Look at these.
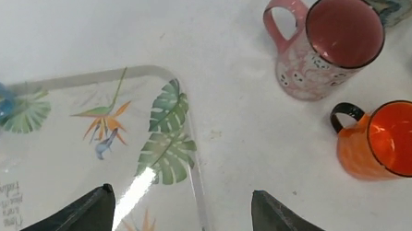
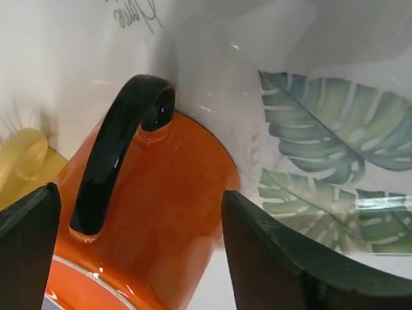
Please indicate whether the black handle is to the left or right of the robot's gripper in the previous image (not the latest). right
